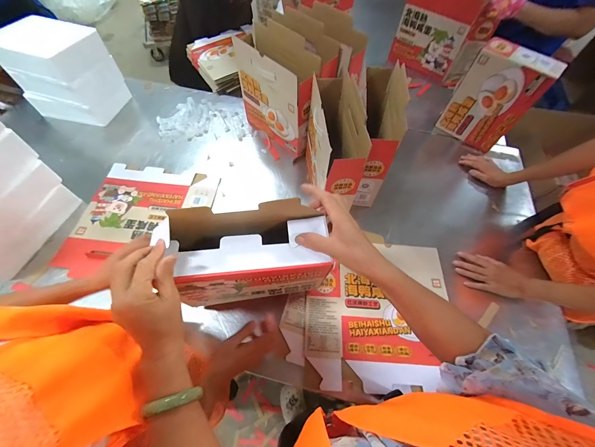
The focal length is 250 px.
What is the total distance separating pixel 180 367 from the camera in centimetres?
32.7

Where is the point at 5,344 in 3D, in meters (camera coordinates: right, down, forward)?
(-0.319, 0.132, 0.275)

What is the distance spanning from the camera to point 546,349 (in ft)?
1.900

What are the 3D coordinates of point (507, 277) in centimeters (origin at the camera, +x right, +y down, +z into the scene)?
(51.5, 13.1, 61.7)

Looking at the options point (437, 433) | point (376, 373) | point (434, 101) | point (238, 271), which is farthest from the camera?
point (434, 101)

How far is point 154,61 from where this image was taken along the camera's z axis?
7.429 ft

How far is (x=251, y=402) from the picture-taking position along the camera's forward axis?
1124mm

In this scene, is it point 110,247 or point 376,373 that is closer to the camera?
point 376,373

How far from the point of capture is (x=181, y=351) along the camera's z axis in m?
0.333

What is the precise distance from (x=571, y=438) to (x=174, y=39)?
162.2cm

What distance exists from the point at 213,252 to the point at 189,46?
1143 mm

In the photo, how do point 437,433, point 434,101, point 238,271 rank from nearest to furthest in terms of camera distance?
point 437,433
point 238,271
point 434,101

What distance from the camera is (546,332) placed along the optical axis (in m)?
0.609

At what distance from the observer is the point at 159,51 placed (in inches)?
84.09

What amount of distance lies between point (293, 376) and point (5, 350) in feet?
1.510

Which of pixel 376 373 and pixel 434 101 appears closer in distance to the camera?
pixel 376 373

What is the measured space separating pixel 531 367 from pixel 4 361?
0.576 meters

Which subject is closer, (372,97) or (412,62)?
(372,97)

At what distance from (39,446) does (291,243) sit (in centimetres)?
32.5

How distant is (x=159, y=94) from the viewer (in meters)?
1.014

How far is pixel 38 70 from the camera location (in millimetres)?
747

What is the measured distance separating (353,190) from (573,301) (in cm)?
54.0

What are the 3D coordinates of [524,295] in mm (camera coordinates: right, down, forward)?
(561, 177, 622)
